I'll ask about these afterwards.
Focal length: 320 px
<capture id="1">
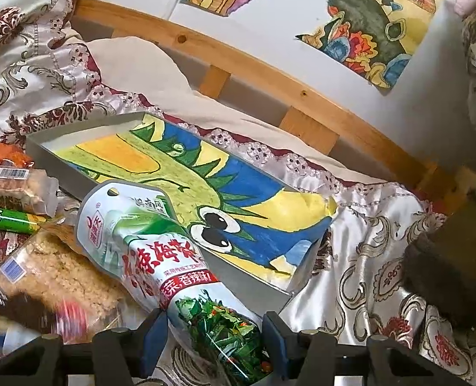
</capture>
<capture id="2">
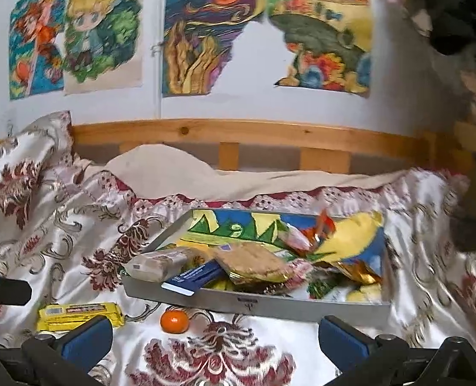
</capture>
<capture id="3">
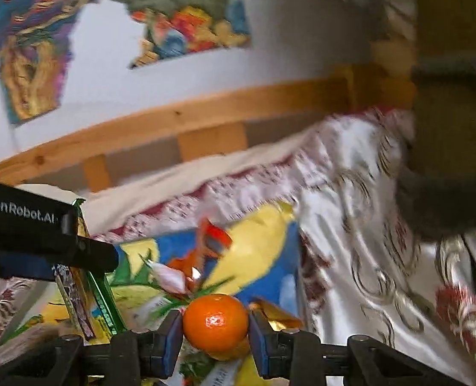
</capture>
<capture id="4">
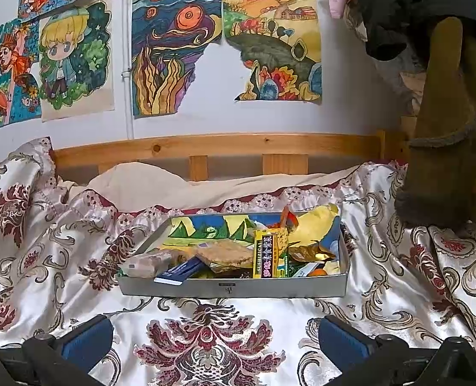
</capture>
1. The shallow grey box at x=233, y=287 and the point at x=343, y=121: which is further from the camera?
The point at x=343, y=121.
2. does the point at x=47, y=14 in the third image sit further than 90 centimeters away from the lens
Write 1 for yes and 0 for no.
0
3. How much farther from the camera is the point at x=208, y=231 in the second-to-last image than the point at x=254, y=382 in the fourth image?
7.3 centimeters.
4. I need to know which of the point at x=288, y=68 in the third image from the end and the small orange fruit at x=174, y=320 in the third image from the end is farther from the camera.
The point at x=288, y=68 in the third image from the end.
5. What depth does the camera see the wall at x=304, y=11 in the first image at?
Roughly 62.5 centimeters.
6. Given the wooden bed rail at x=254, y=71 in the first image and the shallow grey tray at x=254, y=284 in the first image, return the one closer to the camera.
The shallow grey tray.
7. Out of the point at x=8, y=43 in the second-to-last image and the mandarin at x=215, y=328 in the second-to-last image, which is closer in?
The mandarin at x=215, y=328 in the second-to-last image.
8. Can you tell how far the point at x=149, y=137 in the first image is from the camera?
Roughly 51.6 centimeters.
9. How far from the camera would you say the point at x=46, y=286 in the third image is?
Roughly 39.1 centimeters.
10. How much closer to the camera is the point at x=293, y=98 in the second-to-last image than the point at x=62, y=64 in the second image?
24.1 centimeters.
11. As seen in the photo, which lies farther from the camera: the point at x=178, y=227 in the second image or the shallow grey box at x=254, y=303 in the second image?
The point at x=178, y=227 in the second image.
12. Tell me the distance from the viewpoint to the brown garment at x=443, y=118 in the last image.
Roughly 40.3 centimeters.
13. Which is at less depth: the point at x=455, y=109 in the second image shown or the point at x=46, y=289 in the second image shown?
The point at x=46, y=289 in the second image shown.
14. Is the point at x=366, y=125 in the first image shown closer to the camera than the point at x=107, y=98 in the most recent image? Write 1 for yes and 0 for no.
1
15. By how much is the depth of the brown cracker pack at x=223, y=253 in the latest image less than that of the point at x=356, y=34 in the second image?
20.5 centimeters.
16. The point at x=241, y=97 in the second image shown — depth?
Roughly 77.8 centimeters.
